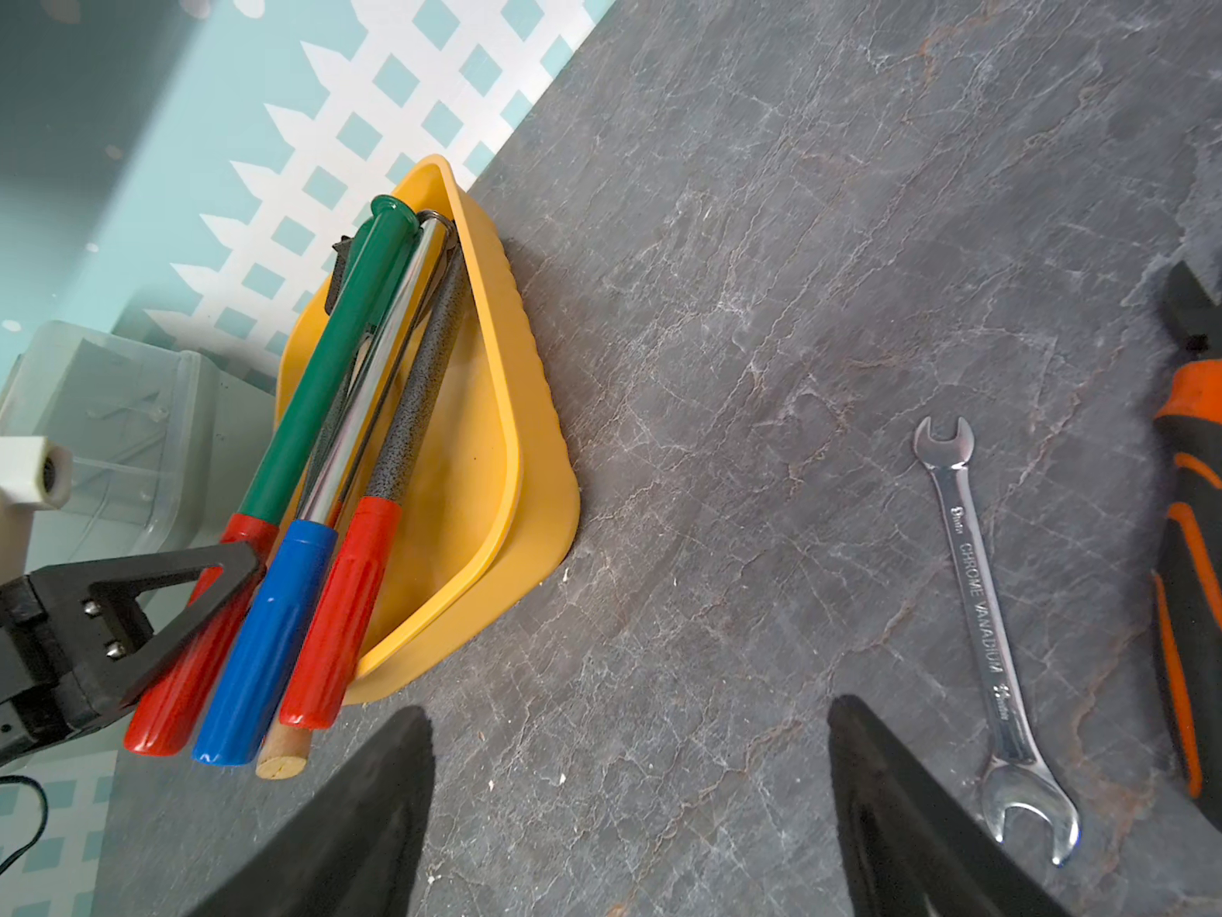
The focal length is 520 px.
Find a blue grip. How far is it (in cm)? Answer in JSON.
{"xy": [262, 660], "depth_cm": 25.8}
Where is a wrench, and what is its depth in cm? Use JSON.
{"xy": [1017, 783], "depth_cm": 16.5}
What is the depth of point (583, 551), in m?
0.301
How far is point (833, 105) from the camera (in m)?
0.289
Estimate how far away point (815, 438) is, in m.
0.240
